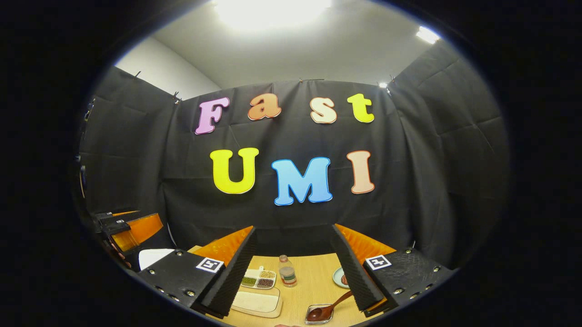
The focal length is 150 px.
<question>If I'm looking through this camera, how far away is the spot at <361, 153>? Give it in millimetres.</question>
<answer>It's about 847 millimetres away.</answer>
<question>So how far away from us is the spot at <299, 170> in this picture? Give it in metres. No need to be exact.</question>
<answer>I'd estimate 0.83 metres.</answer>
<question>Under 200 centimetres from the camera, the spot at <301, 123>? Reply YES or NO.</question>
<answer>YES.</answer>
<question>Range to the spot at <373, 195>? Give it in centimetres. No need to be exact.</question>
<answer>79 centimetres.</answer>
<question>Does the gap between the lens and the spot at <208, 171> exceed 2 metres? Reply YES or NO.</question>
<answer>NO.</answer>
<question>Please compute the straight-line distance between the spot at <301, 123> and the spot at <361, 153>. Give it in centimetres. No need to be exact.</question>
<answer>My estimate is 44 centimetres.</answer>
